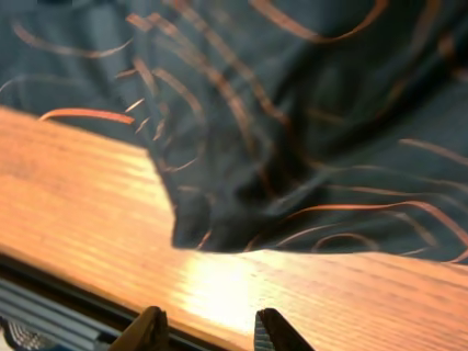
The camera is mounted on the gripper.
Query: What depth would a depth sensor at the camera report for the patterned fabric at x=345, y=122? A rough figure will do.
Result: 13 centimeters
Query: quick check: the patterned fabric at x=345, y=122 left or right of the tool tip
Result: right
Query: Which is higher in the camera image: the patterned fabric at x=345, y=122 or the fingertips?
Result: the patterned fabric at x=345, y=122
